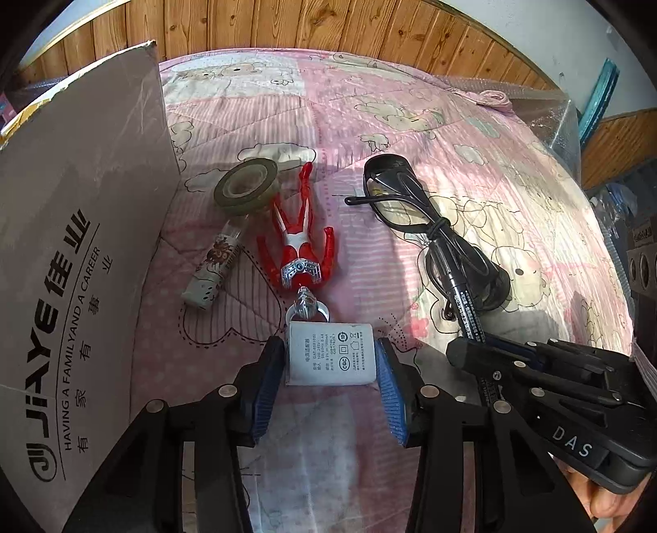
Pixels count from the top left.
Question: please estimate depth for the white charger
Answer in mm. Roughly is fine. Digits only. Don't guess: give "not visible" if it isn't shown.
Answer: 112

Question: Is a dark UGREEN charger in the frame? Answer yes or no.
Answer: no

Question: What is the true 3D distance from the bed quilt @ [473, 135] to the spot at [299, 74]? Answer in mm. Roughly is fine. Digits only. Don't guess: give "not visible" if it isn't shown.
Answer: 304

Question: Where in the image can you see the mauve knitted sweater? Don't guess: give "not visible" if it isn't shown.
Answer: not visible

